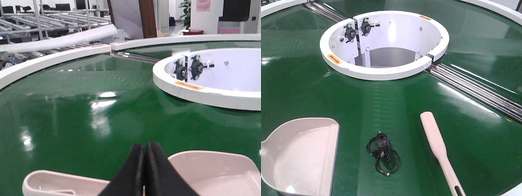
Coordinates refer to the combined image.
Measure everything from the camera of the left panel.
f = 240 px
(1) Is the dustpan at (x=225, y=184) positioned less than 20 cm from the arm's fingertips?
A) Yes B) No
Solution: B
